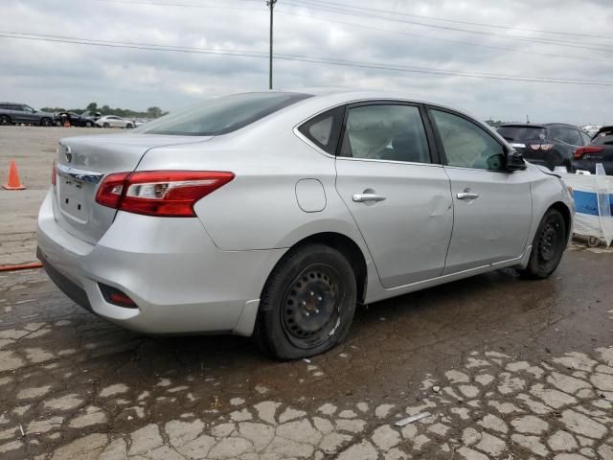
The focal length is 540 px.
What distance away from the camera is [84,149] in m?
2.98

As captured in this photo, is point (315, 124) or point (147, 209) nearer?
point (147, 209)

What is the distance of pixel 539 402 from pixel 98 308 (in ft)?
7.80

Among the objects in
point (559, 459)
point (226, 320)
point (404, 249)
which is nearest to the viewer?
point (559, 459)

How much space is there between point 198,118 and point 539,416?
8.74 ft

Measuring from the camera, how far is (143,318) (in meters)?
2.63

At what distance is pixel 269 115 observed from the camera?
10.4ft

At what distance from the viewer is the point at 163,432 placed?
2.50 meters

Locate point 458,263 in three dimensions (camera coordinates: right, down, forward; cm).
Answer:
(114, 25, 408)

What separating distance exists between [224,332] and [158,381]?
493mm

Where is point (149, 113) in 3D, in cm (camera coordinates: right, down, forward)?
(-2037, -1514, 7038)

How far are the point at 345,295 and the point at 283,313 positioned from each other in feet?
1.54

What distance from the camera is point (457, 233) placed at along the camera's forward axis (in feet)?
12.9

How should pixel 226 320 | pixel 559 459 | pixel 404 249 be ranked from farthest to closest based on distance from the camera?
pixel 404 249, pixel 226 320, pixel 559 459

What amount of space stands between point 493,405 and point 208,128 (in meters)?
2.22

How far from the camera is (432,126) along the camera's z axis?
3947 mm

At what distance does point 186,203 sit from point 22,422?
1285mm

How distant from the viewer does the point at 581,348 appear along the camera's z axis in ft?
12.1

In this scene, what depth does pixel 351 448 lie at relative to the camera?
7.98 feet

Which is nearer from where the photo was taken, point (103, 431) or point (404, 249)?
point (103, 431)

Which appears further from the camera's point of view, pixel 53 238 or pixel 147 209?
pixel 53 238

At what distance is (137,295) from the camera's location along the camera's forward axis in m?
2.59

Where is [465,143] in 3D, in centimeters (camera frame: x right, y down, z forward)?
(125, -68, 423)
